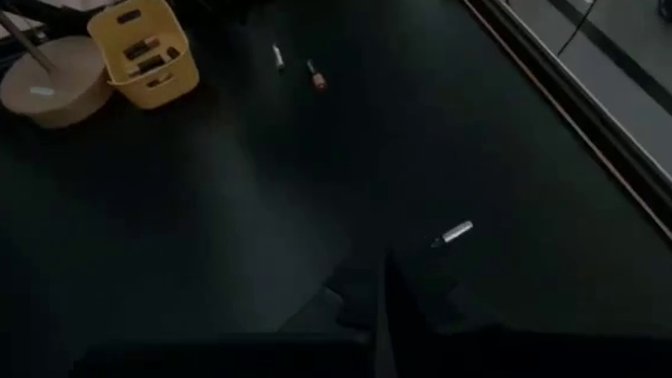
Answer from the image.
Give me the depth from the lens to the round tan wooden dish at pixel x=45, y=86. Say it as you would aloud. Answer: forty-eight centimetres
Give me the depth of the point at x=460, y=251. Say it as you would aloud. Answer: thirty-six centimetres
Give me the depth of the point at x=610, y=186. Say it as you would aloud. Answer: thirty-eight centimetres
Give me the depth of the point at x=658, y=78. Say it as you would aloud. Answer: one hundred forty-seven centimetres
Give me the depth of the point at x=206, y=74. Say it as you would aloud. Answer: fifty-one centimetres
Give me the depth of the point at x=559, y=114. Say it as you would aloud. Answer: forty-two centimetres
